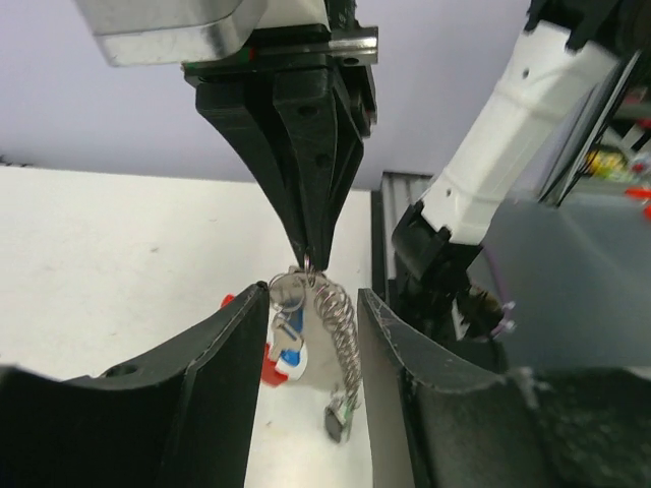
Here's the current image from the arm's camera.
What's the depth of the surface at 539,25 in this frame, in metres? Roughly is fine. Format: JSON
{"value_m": 0.31}

Between the surface at 352,248 and the surface at 312,328, which is at greater depth? Format: JSON
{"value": "surface at 352,248"}

Distance of the surface at 539,25 relative to the surface at 352,248, in metres? Roughly is fine. Format: JSON
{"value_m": 0.36}

Depth reading at the surface at 35,290, in metres? Roughly is fine. Format: JSON
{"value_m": 0.52}

Compute the depth of the surface at 322,465 in camera coordinates. Measure in metres. Roughly is fine. Format: JSON
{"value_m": 0.38}

The surface at 334,264 is how far from the surface at 322,465, in metres? Roughly is fine. Format: JSON
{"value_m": 0.27}

Estimate the true distance between the surface at 35,290 and the surface at 113,334. Measure in metres. Roughly is fine. Format: JSON
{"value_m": 0.14}

What's the distance to the surface at 113,334 from the camera position, in metres? Roughly is fine. Format: JSON
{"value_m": 0.48}

